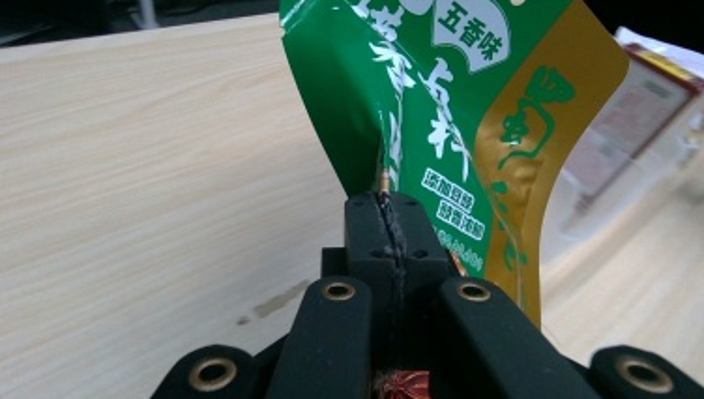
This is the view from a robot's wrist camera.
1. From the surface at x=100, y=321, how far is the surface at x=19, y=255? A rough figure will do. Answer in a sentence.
The direct distance between the surface at x=100, y=321 and the surface at x=19, y=255 works out to 0.06 m.
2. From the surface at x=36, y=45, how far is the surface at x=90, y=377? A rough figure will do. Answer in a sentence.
The direct distance between the surface at x=36, y=45 and the surface at x=90, y=377 works out to 0.30 m.
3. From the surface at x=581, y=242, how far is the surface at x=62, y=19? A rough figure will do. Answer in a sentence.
The direct distance between the surface at x=581, y=242 and the surface at x=62, y=19 works out to 1.56 m.
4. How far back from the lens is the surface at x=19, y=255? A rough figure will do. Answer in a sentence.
The surface at x=19, y=255 lies at roughly 0.22 m from the camera.
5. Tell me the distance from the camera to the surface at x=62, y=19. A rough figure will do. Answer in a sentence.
The estimated depth of the surface at x=62, y=19 from the camera is 1.26 m.
